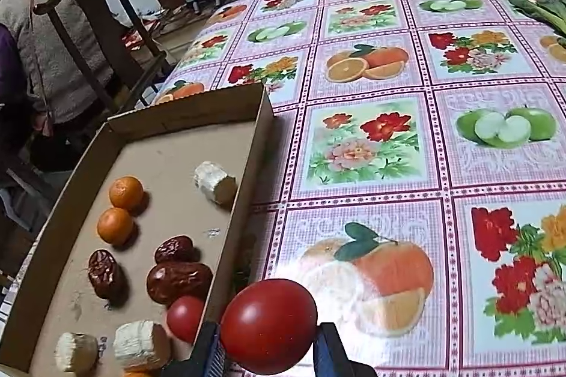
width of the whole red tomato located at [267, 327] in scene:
28 mm
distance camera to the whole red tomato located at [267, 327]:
107 mm
